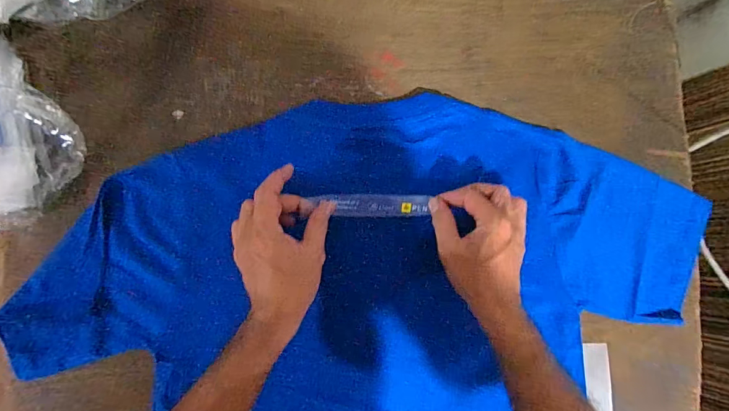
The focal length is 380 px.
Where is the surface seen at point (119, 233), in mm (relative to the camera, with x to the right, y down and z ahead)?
(-264, 30, 408)

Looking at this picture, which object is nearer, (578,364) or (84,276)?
(84,276)

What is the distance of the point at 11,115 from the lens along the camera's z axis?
390mm

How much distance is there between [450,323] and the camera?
1.398 ft

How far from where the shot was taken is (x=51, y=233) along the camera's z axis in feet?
1.30

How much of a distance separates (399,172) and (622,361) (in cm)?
35.4

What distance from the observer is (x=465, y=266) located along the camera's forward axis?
0.36 meters

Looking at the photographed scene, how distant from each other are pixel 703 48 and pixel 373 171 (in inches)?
29.68

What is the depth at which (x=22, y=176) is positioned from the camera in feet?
1.28

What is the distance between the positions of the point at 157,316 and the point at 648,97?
0.64 meters

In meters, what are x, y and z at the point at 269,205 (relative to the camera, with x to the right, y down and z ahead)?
(-0.088, 0.000, 0.349)

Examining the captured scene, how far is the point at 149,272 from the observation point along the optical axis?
1.360ft

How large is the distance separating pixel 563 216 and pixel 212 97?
0.43m

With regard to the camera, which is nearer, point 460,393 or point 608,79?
point 460,393

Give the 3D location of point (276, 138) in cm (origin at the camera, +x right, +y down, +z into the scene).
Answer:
(-10.1, -7.6, 43.3)

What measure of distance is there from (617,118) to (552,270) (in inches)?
8.21

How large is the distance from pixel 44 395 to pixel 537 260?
0.56 meters

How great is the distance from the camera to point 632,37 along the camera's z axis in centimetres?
47.3

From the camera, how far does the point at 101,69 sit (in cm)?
40.6

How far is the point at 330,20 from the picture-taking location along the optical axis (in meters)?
0.45

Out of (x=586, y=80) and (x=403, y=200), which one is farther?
(x=586, y=80)
